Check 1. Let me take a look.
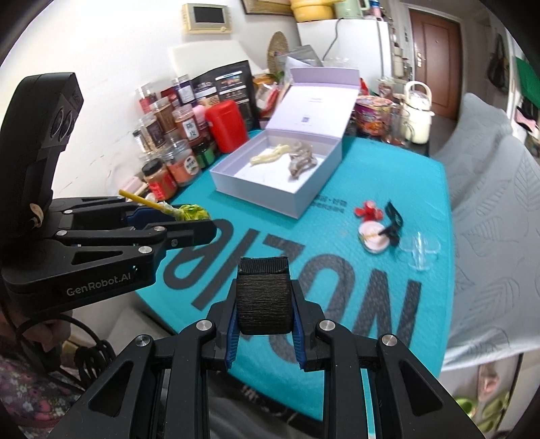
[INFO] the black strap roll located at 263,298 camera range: 8.6 cm
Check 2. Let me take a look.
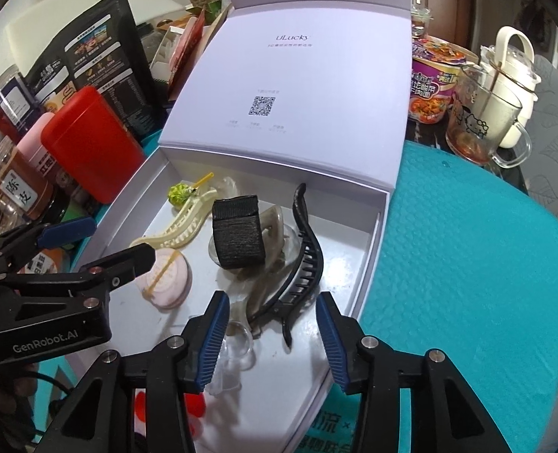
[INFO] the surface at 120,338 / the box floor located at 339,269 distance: 20.7 cm
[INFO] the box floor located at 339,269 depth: 17.1 cm
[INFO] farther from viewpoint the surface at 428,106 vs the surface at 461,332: The surface at 428,106
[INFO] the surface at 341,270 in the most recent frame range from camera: 17.1 cm
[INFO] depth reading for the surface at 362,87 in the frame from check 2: 14.5 cm
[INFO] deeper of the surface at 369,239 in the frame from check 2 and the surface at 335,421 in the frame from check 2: The surface at 369,239 in the frame from check 2
